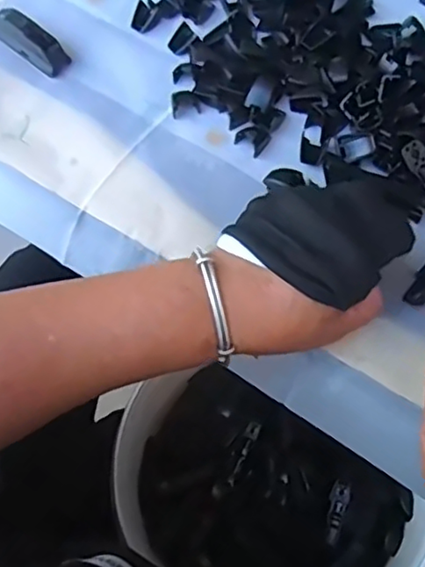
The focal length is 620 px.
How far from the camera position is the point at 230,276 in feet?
1.06

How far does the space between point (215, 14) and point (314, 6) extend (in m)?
0.08

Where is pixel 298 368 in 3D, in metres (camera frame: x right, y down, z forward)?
(0.054, 0.053, 0.378)

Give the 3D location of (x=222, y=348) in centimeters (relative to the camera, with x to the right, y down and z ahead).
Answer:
(0.6, 3.4, 32.0)

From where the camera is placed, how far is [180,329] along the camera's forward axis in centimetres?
31.3

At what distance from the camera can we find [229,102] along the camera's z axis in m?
0.43

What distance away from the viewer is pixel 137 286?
32.0cm

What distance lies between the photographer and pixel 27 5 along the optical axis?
507mm

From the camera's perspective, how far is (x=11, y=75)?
0.47 m

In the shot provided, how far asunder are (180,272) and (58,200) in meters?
0.15

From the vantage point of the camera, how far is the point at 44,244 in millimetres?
435

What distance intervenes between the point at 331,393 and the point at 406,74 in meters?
0.22

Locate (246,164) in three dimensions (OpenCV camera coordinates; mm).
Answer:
(24, -80, 419)

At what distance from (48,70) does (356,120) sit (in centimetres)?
22.6

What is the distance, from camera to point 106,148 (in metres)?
0.44

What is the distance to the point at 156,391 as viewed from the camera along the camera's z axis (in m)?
0.60

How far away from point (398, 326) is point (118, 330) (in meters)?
0.16

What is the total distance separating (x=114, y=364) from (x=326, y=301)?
0.369 ft
